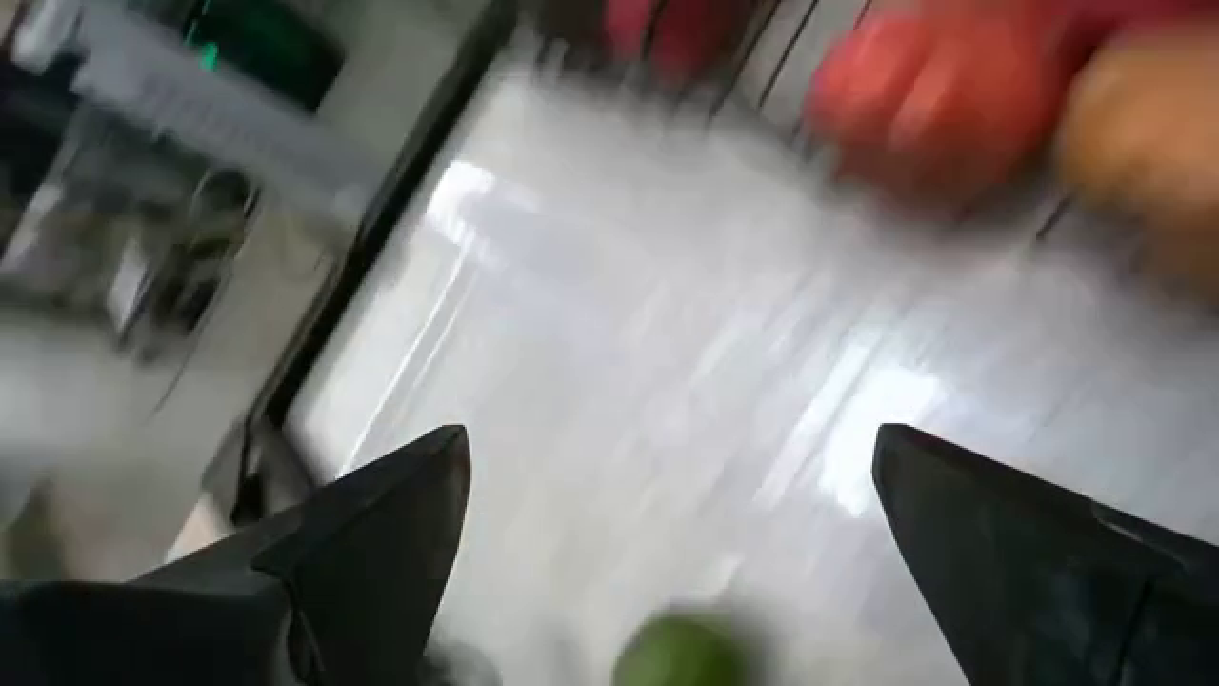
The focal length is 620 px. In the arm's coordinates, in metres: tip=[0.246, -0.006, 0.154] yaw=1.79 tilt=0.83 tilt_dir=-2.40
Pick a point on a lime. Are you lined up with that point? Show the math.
Lime: pixel (679, 654)
Going straight down, the gripper lands at: (843, 520)
Gap right in the picture: about -0.055 m
Gap up in the picture: about -0.047 m
Picture right, in the arm's axes = (cos(yaw), sin(yaw)) = (cos(1.79), sin(1.79)) = (-0.217, 0.976)
Picture up, in the arm's axes = (-sin(yaw), cos(yaw)) = (-0.976, -0.217)
Move = gap right * picture right + gap up * picture up = -0.055 * (-0.217, 0.976) + (-0.047) * (-0.976, -0.217) = (0.058, -0.043) m
New position = tip + move = (0.246, -0.006) + (0.058, -0.043) = (0.304, -0.049) m
Distance to move = sqrt(0.058^2 + (-0.043)^2) = 0.072 m
Lined up (within 0.02 m)? 0.072 >= 0.02, so no
